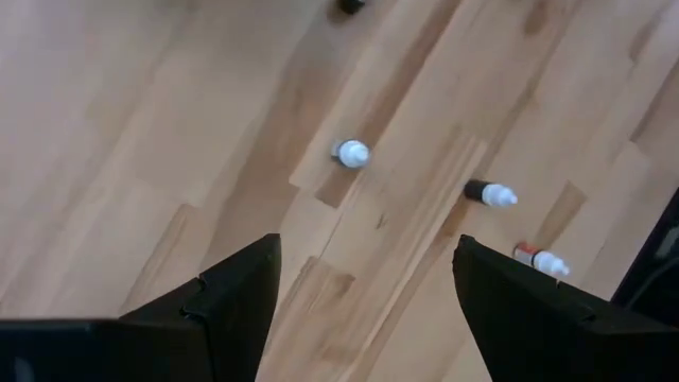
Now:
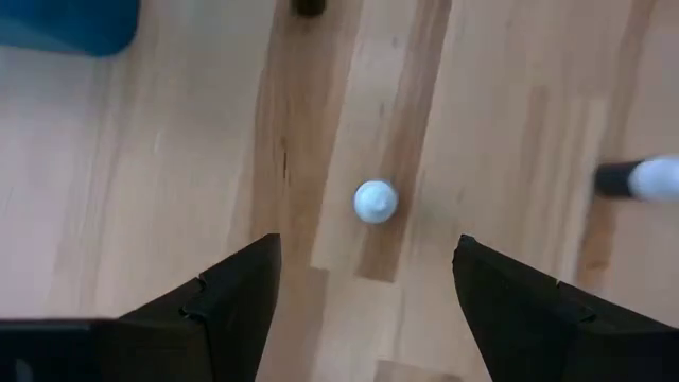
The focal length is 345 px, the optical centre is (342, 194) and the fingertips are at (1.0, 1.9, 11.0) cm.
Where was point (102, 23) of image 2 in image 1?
out of view
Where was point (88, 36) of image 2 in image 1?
out of view
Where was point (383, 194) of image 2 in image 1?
[366, 153]
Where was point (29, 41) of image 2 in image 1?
out of view
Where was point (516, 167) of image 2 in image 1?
[428, 165]
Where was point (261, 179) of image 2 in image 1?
[275, 111]
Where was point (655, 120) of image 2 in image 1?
[505, 165]
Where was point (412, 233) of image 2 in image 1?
[359, 182]
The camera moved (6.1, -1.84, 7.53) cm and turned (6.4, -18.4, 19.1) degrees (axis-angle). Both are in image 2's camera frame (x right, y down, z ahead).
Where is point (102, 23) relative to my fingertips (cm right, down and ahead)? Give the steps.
Same point in image 1: out of view, so can't triangulate
Depth ~ 15.3 cm
Right of the camera ~ -10.8 cm
Down from the camera ~ -7.7 cm
From the fingertips = (right, down, depth) - fingertips = (-10.8, -7.7, 15.3) - (1.0, 1.9, 11.0) = (-11.8, -9.6, 4.3) cm
Would the fingertips close on that exact spot? no
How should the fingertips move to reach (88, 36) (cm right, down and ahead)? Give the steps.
Same point in image 1: out of view, so can't triangulate
Depth ~ 14.9 cm
Right of the camera ~ -11.1 cm
Down from the camera ~ -6.9 cm
From the fingertips = (right, down, depth) - fingertips = (-11.1, -6.9, 14.9) - (1.0, 1.9, 11.0) = (-12.1, -8.8, 3.9) cm
Would the fingertips close on that exact spot? no
